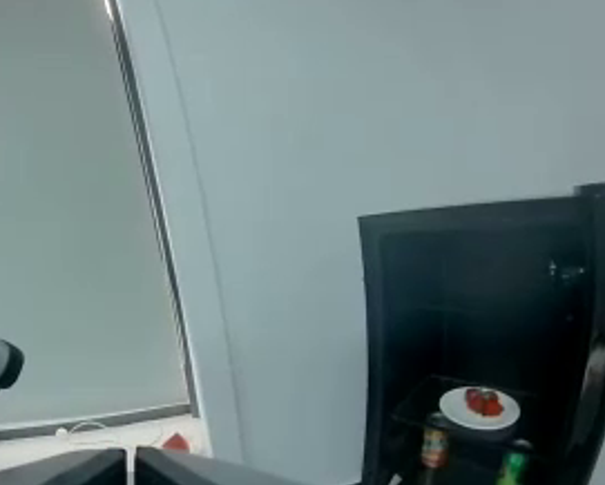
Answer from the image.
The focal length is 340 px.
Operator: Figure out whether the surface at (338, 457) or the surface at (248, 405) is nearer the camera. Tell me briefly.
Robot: Going with the surface at (248, 405).
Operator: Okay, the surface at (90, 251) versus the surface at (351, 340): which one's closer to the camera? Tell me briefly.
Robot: The surface at (90, 251), I think.
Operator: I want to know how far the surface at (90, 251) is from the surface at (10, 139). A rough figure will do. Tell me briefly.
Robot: Just about 466 millimetres.
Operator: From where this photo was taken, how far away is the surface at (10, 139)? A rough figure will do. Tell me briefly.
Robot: The surface at (10, 139) sits about 778 millimetres away.
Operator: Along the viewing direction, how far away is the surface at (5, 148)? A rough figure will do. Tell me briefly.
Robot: Maybe 771 millimetres.
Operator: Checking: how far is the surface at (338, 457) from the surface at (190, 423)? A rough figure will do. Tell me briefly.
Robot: 536 millimetres or so.
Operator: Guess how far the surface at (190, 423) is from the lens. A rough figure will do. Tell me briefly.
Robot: Estimated at 1061 millimetres.
